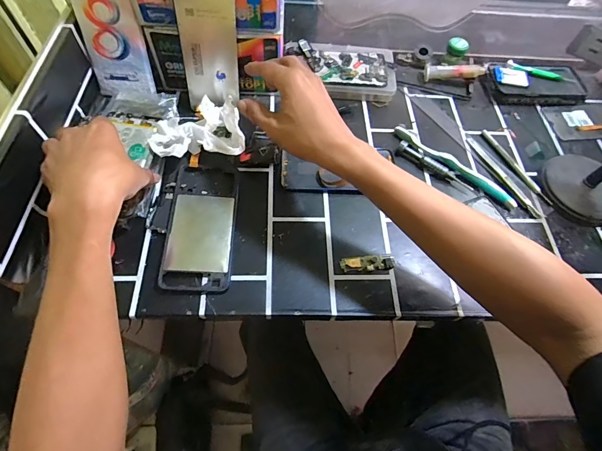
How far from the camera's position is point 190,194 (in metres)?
0.415

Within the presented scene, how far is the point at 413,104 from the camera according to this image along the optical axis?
53.0cm

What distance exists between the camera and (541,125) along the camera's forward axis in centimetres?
52.8

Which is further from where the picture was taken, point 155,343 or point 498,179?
point 155,343

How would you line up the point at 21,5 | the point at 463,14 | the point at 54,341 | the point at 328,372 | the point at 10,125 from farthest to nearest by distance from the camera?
the point at 328,372
the point at 21,5
the point at 463,14
the point at 10,125
the point at 54,341

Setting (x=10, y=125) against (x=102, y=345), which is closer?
(x=102, y=345)

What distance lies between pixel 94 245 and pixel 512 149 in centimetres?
53.8

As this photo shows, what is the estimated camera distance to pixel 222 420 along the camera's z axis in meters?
0.989

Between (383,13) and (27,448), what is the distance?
641 millimetres

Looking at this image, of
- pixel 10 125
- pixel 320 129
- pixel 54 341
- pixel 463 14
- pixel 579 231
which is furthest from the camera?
pixel 463 14

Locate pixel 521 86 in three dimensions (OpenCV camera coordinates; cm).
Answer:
(34.4, -21.7, 53.6)

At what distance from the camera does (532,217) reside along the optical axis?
44.0cm

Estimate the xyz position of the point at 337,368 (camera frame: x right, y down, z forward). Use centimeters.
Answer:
(11.4, 44.8, 107.7)

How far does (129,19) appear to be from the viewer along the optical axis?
0.427 m

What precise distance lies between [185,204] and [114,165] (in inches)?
4.46

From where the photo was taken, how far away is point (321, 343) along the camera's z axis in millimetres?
1097

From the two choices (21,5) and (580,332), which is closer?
(580,332)

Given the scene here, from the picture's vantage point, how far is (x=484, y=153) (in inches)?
19.20

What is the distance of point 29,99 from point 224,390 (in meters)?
0.905

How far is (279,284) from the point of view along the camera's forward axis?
0.384 metres

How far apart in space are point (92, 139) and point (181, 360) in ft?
2.757

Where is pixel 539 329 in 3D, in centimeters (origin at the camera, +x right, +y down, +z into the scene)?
(19.7, 8.6, 28.3)

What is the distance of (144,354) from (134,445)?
32.4cm
